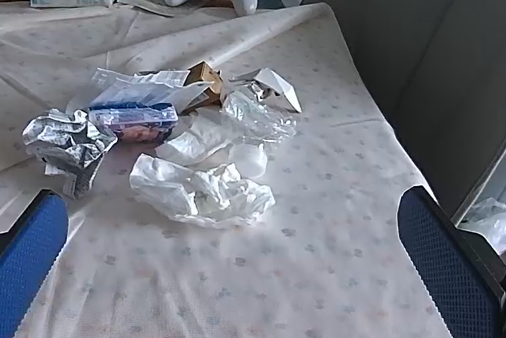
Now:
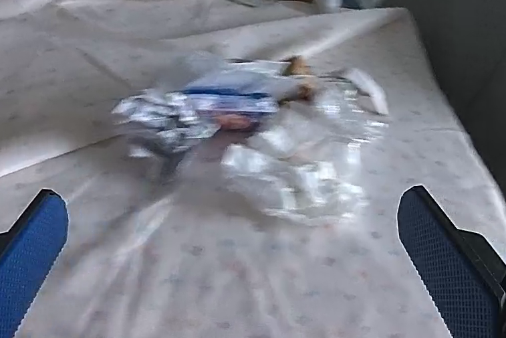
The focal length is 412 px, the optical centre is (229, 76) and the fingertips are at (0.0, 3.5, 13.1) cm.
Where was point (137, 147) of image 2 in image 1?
[50, 165]
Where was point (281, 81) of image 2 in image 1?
[184, 90]
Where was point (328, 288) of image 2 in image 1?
[240, 288]
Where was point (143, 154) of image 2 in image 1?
[55, 172]
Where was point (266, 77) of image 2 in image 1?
[167, 88]
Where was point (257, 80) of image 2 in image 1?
[159, 91]
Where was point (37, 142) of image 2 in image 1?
out of view
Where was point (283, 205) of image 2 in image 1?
[190, 210]
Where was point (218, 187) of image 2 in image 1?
[128, 198]
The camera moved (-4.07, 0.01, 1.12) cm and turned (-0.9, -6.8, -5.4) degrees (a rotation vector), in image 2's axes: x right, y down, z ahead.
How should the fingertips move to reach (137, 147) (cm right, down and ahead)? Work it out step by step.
In image 1: (50, 165)
Lens distortion: too large to triangulate
Estimated depth ~ 29.1 cm
Right of the camera ~ -6.7 cm
Down from the camera ~ 5.1 cm
From the fingertips = (right, down, depth) - fingertips = (-6.7, 5.1, 29.1) - (0.0, 3.5, 13.1) = (-6.7, 1.6, 16.0) cm
Would the fingertips close on that exact spot? no
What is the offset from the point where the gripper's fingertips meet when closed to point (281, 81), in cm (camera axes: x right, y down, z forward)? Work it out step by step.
In image 1: (184, 90)
Lens distortion: small
With the camera's turn undone = (184, 90) rotated by (0.9, 6.8, 5.4) degrees = (232, 81)
Shift in x = 232 - 281 = -49 px
Pixels from centre = 232 - 229 = 3 px
Depth = (focal length * move right - pixels from centre * move ahead) / shift = (412 * (-4.07) - 3 * 1.12) / (-49) = (-1676.84 - 3.36) / (-49) = -1680.2 / (-49) = 34.3 cm
Right of the camera = (x - centre x) * depth / focal length = (281 - 229) * 34.3 / 412 = 4.3 cm
Down from the camera = (y - centre y) * depth / focal length = (81 - 76) * 34.3 / 412 = 0.4 cm
From the fingertips = (right, down, depth) - fingertips = (4.3, 0.4, 34.3) - (0.0, 3.5, 13.1) = (4.3, -3.1, 21.2) cm
Would the fingertips close on that exact spot? no
